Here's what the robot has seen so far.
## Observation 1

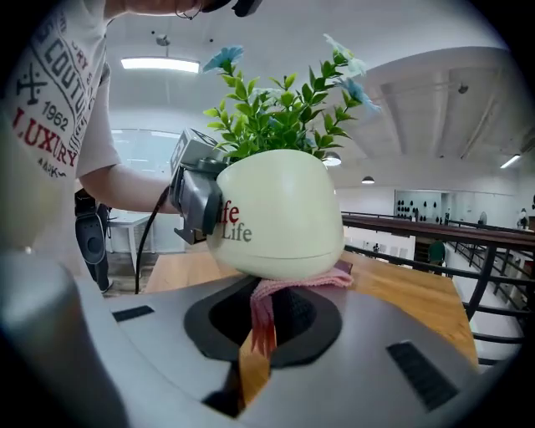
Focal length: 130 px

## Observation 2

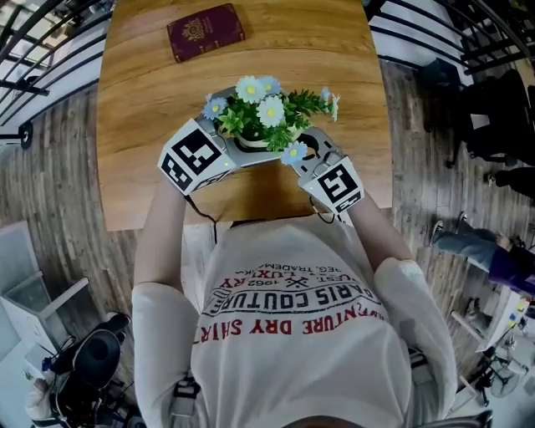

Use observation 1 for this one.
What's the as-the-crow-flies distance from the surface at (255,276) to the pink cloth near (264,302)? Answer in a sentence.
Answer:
They're about 23 mm apart.
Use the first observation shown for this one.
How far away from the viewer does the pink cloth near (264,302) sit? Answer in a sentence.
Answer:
It's about 88 mm away.
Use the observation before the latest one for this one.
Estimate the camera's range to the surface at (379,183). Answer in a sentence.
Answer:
It's 4123 mm away.
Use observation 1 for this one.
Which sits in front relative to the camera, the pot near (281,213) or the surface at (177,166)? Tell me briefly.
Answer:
The pot near (281,213), I think.
